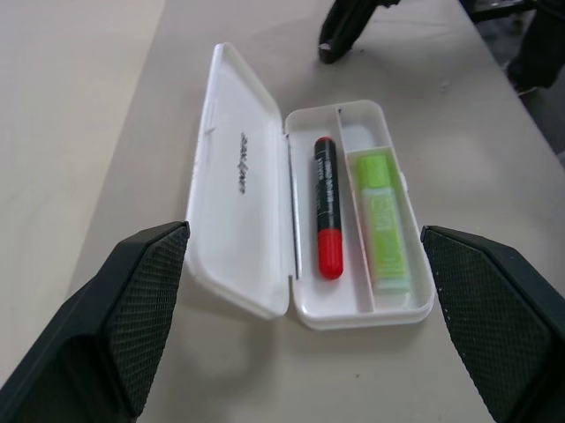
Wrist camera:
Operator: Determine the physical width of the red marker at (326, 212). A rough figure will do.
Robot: 16mm
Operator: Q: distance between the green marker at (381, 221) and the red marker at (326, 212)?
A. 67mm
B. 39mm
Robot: B
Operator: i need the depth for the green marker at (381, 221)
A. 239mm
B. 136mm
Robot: A
